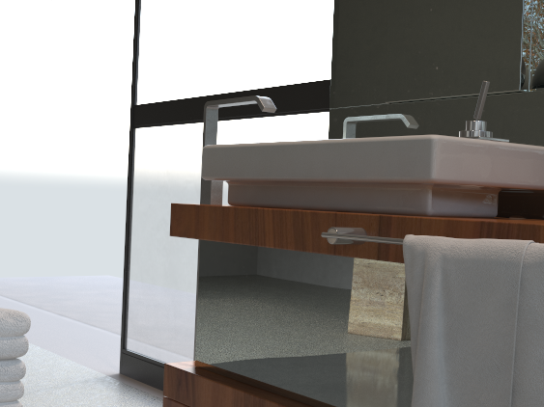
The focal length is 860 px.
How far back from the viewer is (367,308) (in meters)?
1.65

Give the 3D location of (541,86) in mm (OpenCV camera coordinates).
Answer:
(587, -257, 1919)

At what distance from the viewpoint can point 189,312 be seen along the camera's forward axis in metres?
9.34

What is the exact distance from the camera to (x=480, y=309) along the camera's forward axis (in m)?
1.27

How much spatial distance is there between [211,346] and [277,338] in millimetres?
257

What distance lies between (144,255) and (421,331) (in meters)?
4.65

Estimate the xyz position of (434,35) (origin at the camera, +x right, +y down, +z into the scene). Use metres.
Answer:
(0.38, -0.40, 2.06)

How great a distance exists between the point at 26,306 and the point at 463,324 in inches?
171

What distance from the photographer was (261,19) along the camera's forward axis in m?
5.22

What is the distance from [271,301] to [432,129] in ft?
1.92

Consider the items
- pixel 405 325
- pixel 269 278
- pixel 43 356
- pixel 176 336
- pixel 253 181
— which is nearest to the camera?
pixel 405 325

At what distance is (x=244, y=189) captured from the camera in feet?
6.78

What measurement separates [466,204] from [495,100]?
342mm

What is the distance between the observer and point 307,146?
182 centimetres

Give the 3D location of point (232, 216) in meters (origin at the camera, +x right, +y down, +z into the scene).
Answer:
(-0.09, 0.03, 1.92)

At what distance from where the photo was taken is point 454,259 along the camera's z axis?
132cm

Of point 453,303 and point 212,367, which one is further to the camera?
point 212,367

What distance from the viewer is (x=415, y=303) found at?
137 cm

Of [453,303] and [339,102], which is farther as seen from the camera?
[339,102]

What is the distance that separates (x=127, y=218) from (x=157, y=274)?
7.68ft

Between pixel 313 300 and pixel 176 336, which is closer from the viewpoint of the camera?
pixel 313 300

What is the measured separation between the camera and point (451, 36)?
6.64ft

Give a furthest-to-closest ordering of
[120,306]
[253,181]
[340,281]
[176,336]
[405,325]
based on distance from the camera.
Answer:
[176,336] > [120,306] > [253,181] > [340,281] > [405,325]
